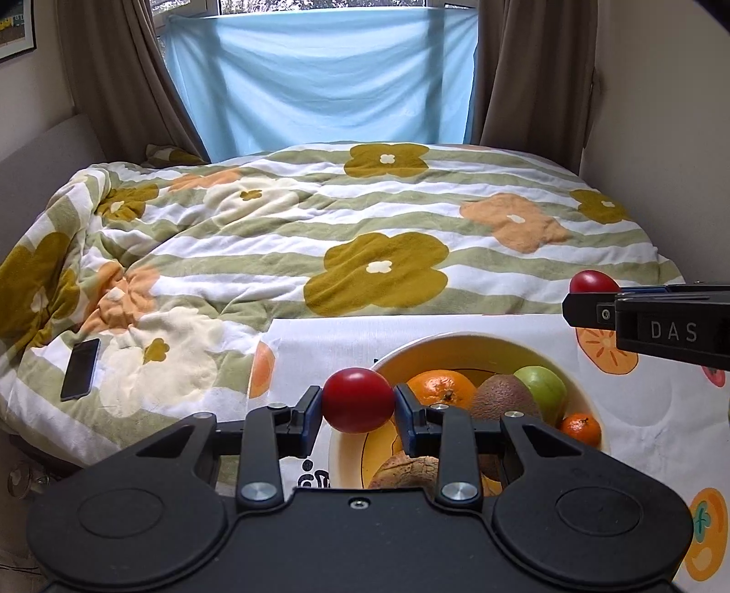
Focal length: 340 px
What depth would a depth sensor at the camera report for the red tomato near (359, 399)? 5in.
What's the camera depth reading for the spot at pixel (448, 295)? 23in.
Which lies at a shorter distance from the camera: the phone near (80, 369) or the green apple near (542, 387)? The green apple.
the camera and the kiwi near (498, 397) more than 10in apart? Yes or no? No.
Can you estimate how far the green apple near (542, 387) is from the blanket near (319, 227)? 26in.
Say whether the blanket near (319, 227) is located less than 73in from the camera that shot this. Yes or no? Yes.
